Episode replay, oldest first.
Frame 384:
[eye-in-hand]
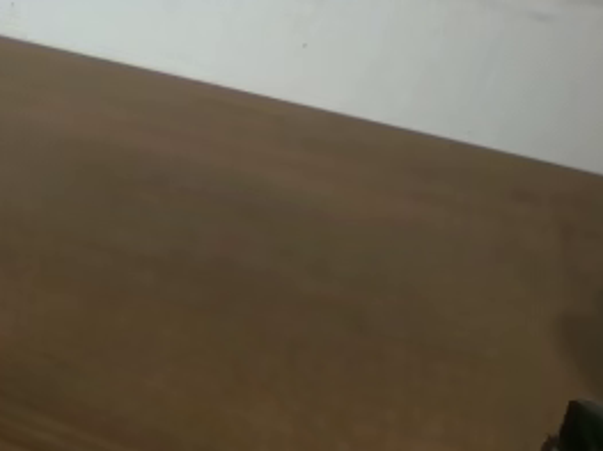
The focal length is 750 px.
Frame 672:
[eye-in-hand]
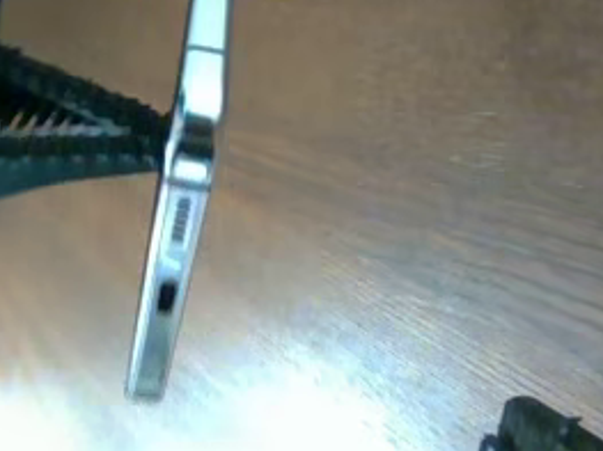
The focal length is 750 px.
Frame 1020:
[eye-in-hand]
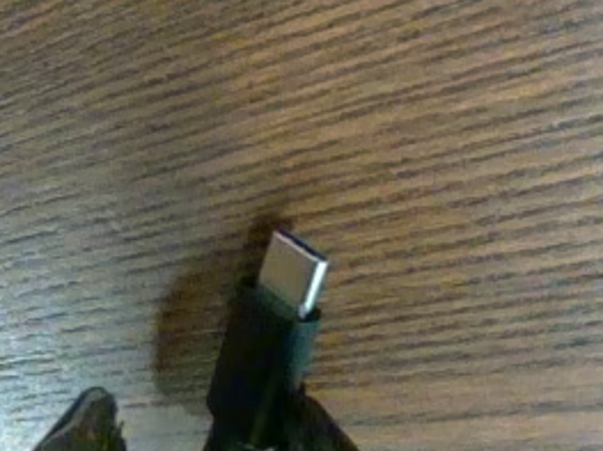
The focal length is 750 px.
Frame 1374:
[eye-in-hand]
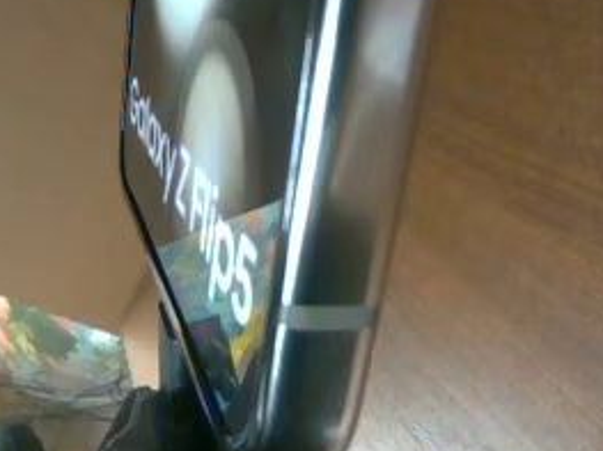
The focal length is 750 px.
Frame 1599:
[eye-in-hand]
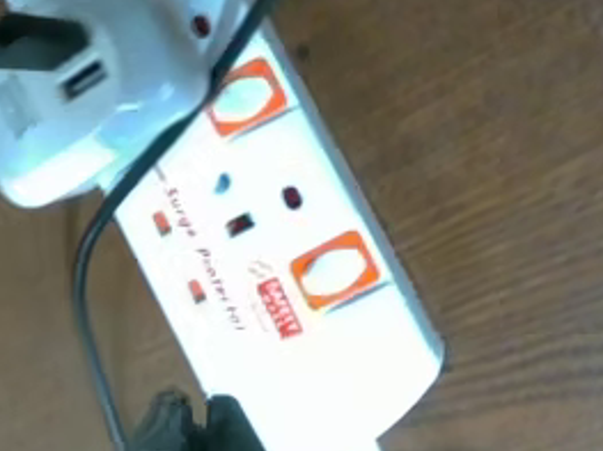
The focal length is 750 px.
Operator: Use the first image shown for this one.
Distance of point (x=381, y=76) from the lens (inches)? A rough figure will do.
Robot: 24 inches
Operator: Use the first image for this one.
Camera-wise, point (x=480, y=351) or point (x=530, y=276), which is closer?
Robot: point (x=480, y=351)
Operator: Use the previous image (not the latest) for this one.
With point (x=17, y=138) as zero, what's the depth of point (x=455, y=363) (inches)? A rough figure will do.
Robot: -15 inches
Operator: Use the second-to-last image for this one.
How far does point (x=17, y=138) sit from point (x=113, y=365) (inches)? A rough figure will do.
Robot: 74 inches
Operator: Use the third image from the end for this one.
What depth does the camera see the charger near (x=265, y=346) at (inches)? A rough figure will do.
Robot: 4 inches
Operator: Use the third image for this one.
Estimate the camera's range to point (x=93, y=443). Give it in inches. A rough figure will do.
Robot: 3 inches
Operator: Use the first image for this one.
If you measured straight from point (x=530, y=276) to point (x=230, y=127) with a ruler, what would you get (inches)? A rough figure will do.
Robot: 9 inches
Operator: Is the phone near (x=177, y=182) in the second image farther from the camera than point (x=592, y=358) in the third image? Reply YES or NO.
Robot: YES
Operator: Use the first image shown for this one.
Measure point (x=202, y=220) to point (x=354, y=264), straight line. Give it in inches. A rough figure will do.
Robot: 4 inches
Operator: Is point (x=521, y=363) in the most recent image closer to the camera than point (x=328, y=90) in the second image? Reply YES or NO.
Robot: YES
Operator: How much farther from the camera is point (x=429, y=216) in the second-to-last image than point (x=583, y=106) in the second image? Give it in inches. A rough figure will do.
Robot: 9 inches
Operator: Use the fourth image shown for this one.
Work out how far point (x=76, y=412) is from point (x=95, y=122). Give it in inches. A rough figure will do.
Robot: 73 inches
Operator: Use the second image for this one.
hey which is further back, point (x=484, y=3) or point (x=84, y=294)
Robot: point (x=84, y=294)
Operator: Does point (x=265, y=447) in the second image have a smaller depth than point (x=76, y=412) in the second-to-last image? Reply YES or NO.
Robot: YES
